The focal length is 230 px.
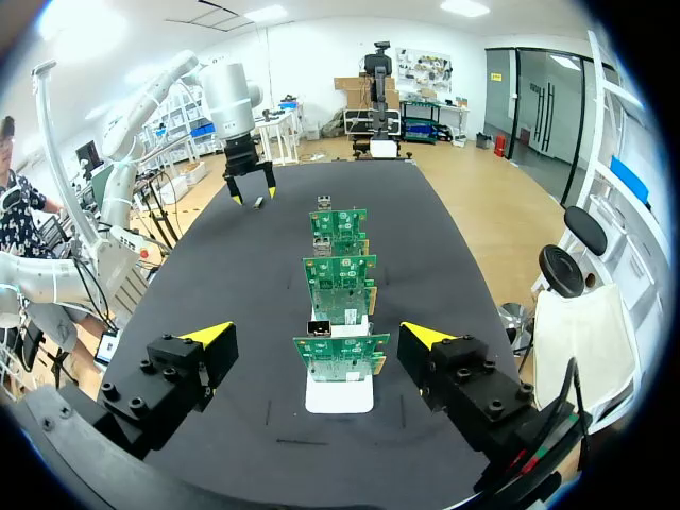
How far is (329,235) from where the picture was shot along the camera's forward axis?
0.895 feet

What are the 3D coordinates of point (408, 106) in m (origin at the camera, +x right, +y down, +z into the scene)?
(1.439, -2.465, 3.158)

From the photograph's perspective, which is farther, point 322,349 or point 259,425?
point 259,425

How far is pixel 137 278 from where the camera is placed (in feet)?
1.898

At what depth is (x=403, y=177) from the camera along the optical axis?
2.067 feet

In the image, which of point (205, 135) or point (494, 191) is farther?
point (205, 135)

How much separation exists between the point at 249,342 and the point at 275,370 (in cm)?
6.1

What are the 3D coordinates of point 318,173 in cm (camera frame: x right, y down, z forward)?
(-2.5, -23.8, 69.1)

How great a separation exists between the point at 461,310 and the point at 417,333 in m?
0.267

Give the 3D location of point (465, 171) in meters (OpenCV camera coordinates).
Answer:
(1.842, -1.007, 2.417)

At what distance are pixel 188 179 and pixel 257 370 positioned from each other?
3528 millimetres

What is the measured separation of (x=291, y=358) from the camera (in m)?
0.269

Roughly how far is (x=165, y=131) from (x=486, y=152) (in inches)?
218.14

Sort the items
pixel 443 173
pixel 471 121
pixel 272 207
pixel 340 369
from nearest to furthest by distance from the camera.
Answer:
pixel 340 369 < pixel 272 207 < pixel 443 173 < pixel 471 121

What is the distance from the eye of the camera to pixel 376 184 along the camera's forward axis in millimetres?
606

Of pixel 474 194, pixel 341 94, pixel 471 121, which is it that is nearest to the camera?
pixel 474 194

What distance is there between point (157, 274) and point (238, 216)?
25.9 centimetres

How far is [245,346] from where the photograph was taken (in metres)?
0.285

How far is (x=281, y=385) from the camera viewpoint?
9.46 inches

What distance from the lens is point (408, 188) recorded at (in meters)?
0.577

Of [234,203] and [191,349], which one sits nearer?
[191,349]

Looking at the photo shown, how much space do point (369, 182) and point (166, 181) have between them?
3.768 m

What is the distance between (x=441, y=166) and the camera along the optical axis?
2546 mm
